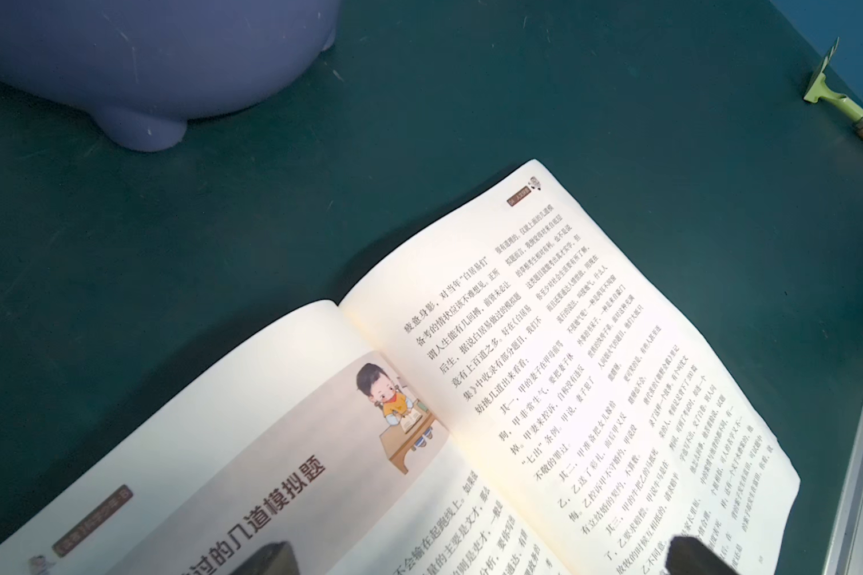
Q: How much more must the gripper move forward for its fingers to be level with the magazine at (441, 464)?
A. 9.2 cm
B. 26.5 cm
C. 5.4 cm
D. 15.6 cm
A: C. 5.4 cm
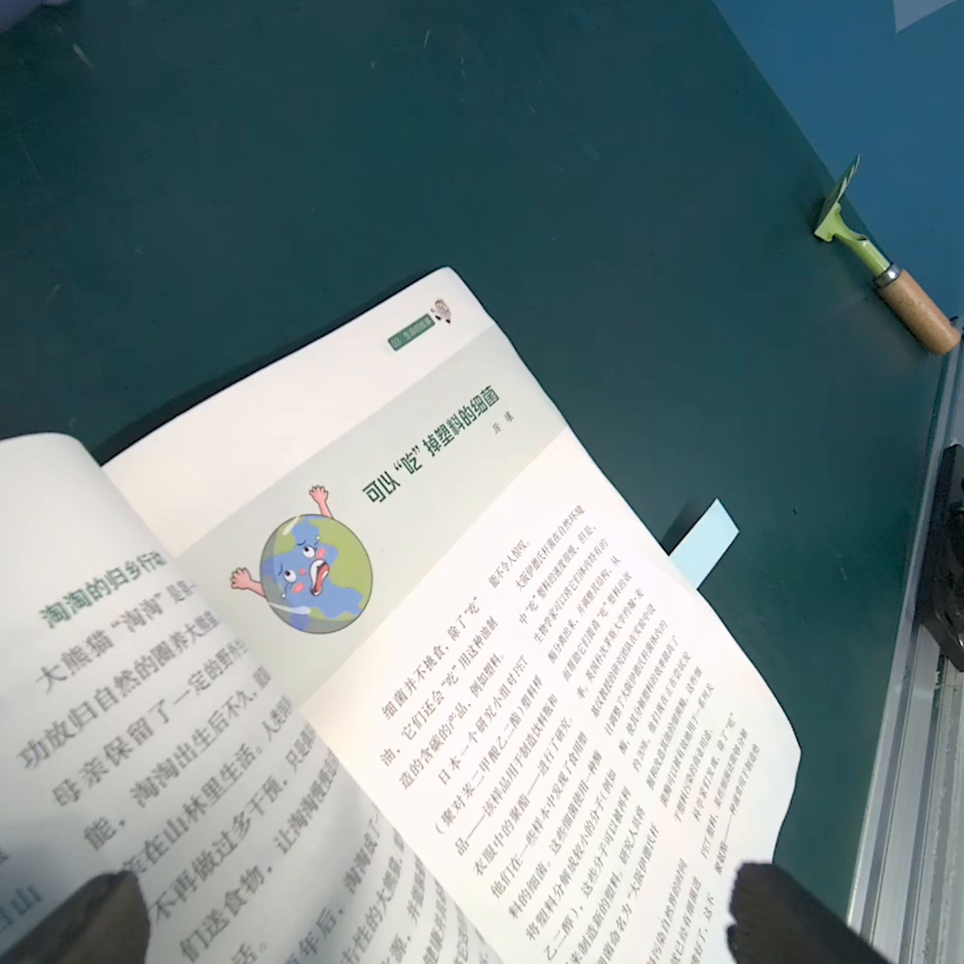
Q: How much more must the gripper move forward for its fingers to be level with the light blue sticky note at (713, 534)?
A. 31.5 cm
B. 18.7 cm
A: B. 18.7 cm
